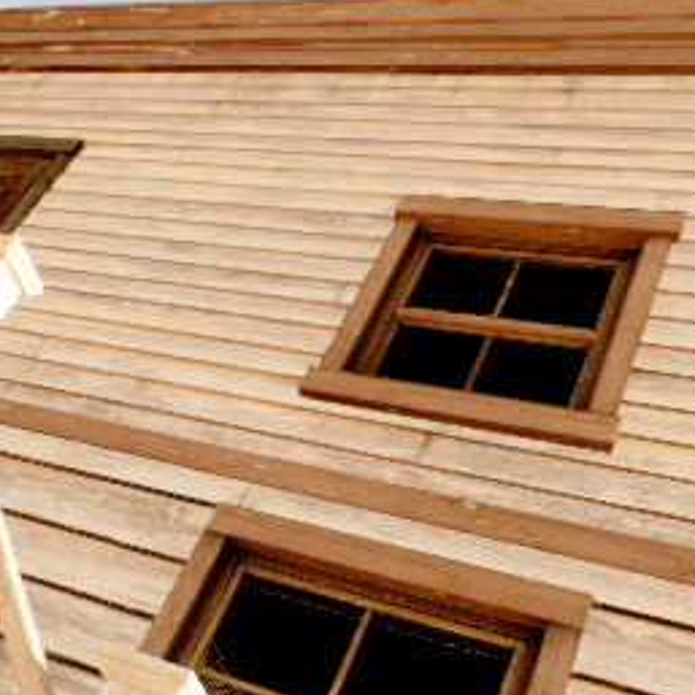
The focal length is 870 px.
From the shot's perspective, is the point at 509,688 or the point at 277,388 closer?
the point at 509,688

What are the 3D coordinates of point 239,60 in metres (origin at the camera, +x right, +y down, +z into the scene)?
(-0.74, -1.74, 6.01)

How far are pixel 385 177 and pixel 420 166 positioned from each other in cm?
19

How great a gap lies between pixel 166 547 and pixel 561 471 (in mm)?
1553

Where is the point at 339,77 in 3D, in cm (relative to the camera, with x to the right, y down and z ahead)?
(-11, -154, 576)

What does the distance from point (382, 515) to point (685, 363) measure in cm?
134

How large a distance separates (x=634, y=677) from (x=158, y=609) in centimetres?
168

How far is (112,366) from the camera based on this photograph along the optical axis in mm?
4194

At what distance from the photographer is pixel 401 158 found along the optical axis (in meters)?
5.05

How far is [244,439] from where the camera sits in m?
3.73

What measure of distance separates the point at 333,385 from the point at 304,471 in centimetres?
45

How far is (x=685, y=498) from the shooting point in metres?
3.25

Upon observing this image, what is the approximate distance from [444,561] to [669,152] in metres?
2.53

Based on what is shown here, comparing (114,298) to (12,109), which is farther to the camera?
(12,109)

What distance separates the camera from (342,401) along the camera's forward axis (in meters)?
3.79

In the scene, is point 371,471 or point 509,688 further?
point 371,471

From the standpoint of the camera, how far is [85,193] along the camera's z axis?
5.34 metres

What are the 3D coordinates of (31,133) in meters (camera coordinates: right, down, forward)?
(-2.13, -1.38, 5.96)

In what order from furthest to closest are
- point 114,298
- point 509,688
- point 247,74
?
point 247,74 → point 114,298 → point 509,688

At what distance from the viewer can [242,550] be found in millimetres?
3355

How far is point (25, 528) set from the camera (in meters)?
3.52

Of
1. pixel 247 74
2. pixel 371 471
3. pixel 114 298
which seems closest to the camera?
pixel 371 471

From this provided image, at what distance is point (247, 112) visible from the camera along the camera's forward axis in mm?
5664
